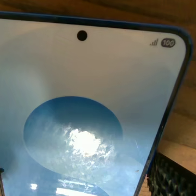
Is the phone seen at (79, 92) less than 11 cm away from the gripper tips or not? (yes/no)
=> yes
